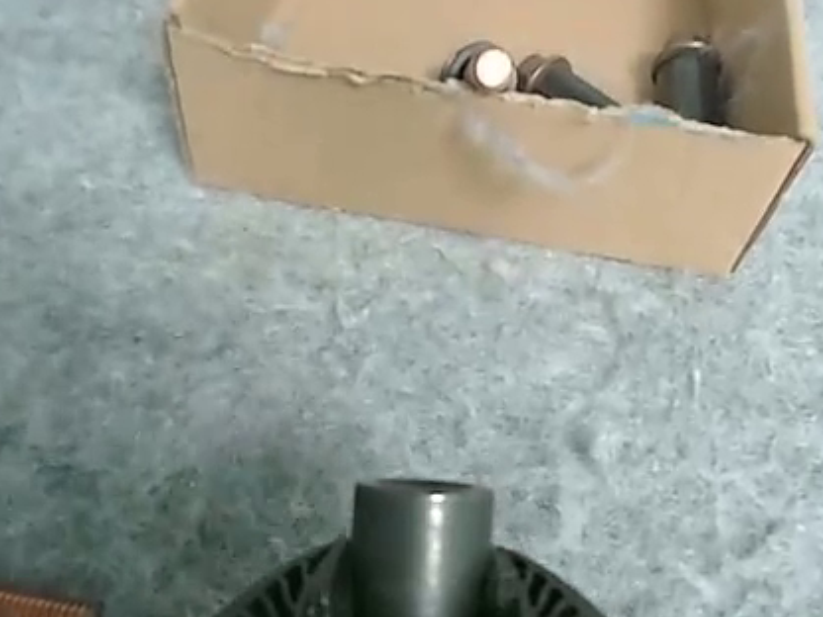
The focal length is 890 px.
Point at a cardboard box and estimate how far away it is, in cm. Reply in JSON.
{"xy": [461, 171], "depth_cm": 22.1}
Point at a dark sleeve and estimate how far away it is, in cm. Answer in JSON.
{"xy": [418, 521], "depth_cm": 11.8}
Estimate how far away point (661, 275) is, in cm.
24.4
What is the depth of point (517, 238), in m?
0.241
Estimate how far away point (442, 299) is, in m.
0.230
